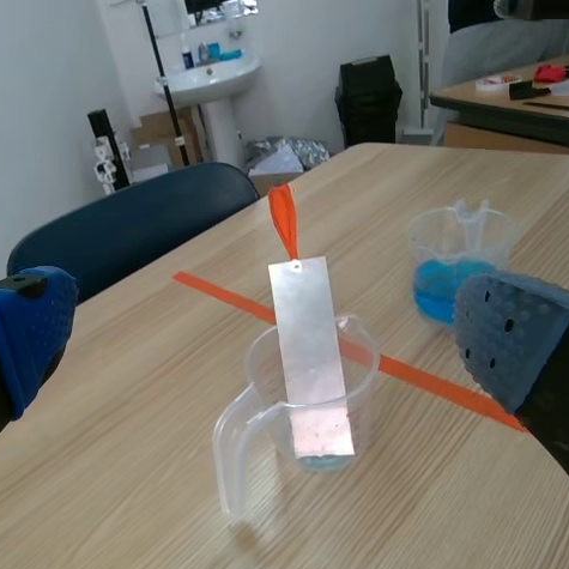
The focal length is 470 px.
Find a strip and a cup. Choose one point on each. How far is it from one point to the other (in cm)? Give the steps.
Strip: at (452, 392), depth ~ 38.1 cm
Cup: at (260, 407), depth ~ 31.0 cm
Difference in the image plane ~ 16.2 cm
Depth difference = 38.1 - 31.0 = 7.1 cm
Straight-line distance = sqrt(difference in the image plane**2 + depth difference**2) = sqrt(16.2**2 + 7.1**2) = 17.7 cm
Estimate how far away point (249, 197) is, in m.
0.815
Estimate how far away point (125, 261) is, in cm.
75.5
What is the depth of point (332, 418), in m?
0.298
